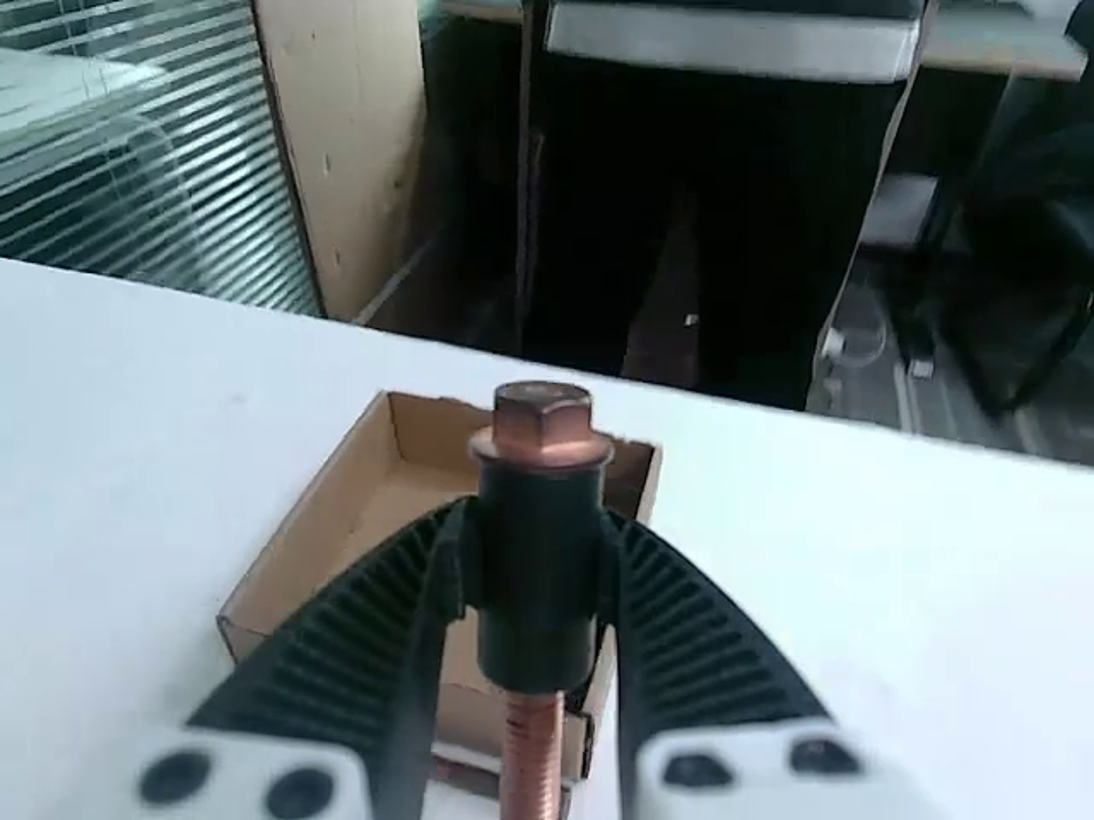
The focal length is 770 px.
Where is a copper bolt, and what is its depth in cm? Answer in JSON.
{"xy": [534, 716], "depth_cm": 13.6}
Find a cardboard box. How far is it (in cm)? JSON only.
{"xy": [400, 462], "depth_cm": 44.6}
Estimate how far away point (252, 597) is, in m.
0.318
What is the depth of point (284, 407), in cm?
48.1
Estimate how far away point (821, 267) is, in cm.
91.2
